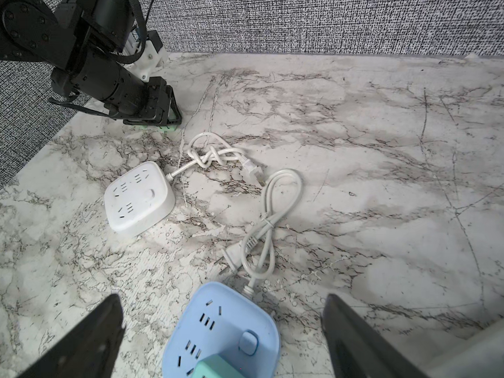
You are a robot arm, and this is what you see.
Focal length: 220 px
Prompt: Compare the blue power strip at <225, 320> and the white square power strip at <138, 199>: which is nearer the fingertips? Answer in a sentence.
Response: The blue power strip, it's closer.

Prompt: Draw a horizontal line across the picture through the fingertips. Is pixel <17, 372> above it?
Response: No.

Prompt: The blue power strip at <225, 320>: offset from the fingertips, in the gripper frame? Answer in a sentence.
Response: In the end effector's own frame, reaching the blue power strip at <225, 320> takes a move of 0.001 m left, 0.127 m down and 0.079 m forward.

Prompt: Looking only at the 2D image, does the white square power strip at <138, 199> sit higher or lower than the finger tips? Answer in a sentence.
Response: In the 2D image, the white square power strip at <138, 199> appears higher than the finger tips.

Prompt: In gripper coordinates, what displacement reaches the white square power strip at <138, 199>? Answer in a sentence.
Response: The gripper should go 0.135 m left, 0.087 m down and 0.231 m forward.

